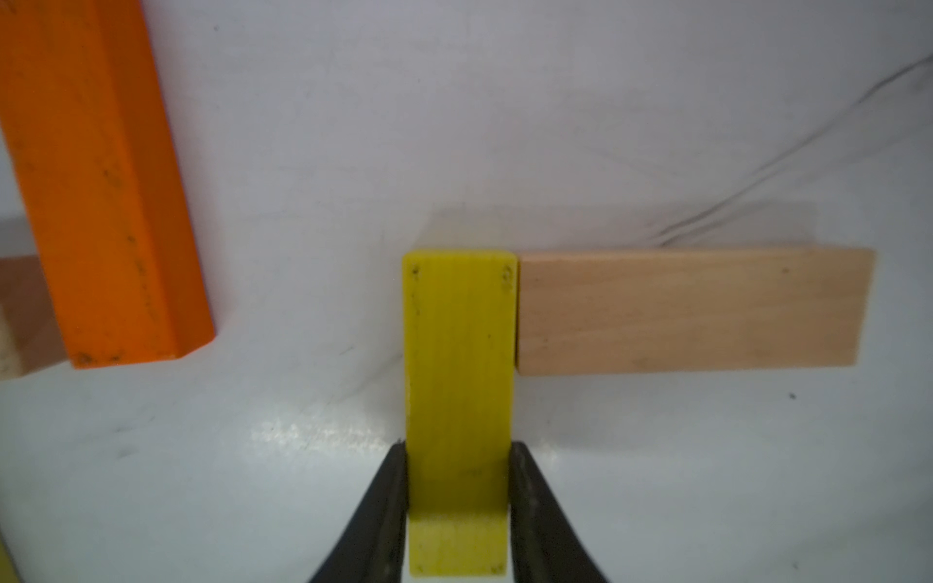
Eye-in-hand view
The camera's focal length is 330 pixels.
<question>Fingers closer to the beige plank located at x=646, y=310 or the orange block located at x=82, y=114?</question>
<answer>the beige plank</answer>
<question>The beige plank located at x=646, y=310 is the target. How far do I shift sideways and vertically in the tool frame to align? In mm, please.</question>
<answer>right: 47 millimetres / up: 45 millimetres</answer>
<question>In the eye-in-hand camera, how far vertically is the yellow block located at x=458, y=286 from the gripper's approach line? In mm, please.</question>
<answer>up: 52 millimetres</answer>
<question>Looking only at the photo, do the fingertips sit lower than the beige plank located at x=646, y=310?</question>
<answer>yes</answer>
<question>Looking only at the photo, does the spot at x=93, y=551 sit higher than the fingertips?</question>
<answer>no</answer>
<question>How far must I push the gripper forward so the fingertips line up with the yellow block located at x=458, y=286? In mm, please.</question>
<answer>6 millimetres</answer>
